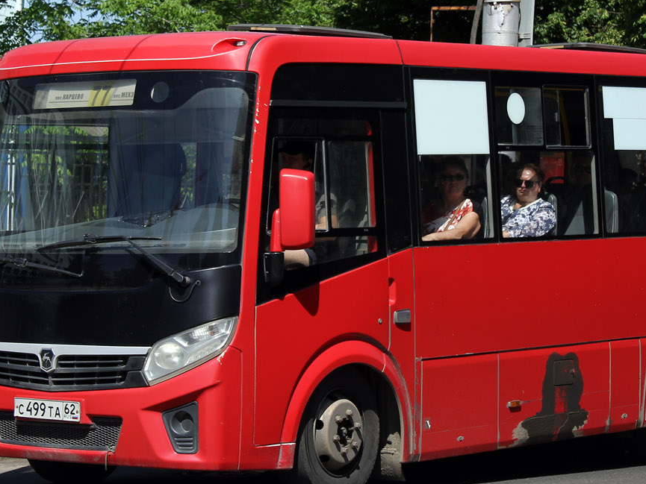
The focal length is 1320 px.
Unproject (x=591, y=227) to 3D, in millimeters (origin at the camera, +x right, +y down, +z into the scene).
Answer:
(2012, -105, 9770)

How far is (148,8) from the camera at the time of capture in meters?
22.3

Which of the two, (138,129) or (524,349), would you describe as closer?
(138,129)

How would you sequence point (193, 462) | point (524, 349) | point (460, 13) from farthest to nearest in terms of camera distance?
point (460, 13)
point (524, 349)
point (193, 462)

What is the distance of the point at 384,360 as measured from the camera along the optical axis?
8.36 metres

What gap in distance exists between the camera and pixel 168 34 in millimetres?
8117

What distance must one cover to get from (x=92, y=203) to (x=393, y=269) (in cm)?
195

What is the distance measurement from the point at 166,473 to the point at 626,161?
4230 mm

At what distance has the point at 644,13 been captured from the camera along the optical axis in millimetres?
22056

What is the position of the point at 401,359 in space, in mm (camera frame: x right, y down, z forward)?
(505, 755, 8474)

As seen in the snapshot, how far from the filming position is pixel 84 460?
764cm

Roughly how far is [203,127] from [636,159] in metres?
3.98

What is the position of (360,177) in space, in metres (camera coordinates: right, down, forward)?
(0.24, -0.41, 8.37)

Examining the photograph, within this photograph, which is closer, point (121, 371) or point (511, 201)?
point (121, 371)

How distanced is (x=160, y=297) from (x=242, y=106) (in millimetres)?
1221

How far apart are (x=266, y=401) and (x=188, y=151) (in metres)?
1.53

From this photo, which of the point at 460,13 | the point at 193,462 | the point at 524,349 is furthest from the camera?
the point at 460,13

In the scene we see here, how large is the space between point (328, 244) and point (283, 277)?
505mm

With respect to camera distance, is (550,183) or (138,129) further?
(550,183)

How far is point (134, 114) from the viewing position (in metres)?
7.90

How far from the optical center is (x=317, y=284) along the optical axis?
8.02 meters

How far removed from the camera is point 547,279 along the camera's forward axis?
941 cm

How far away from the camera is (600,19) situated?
25.4 m
